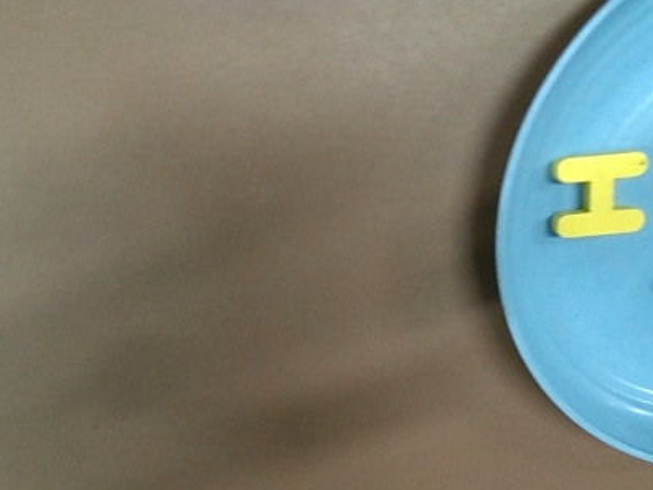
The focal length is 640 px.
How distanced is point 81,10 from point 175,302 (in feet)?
0.357

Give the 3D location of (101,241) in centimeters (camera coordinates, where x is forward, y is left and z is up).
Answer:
(24.6, 8.6, 0.1)

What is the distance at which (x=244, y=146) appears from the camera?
0.237m

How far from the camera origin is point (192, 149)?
9.37 inches

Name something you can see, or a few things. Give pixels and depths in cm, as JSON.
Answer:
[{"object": "blue plate", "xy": [599, 398], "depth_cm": 24.2}]

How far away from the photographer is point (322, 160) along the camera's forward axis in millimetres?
238

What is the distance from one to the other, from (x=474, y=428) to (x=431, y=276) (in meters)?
0.070

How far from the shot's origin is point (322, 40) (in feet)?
0.751

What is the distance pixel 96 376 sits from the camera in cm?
25.9

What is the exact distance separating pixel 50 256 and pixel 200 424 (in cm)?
9.0

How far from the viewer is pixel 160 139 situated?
0.779ft

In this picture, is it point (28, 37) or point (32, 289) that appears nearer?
point (28, 37)

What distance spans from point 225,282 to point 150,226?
0.035 m

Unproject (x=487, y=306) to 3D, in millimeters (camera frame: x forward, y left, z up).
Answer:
(250, -63, -24)

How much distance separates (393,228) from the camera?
0.243 metres

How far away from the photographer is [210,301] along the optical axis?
25.1 centimetres

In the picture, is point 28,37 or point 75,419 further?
point 75,419
